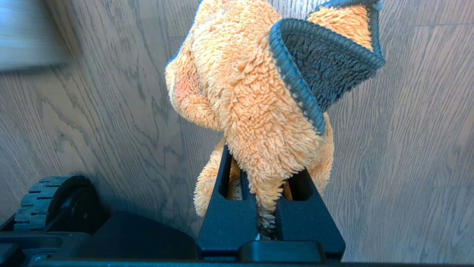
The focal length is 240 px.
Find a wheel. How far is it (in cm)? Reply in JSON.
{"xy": [42, 202], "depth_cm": 38.2}
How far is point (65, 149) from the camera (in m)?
0.464
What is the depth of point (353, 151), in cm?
47.3
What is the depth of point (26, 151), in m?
0.464
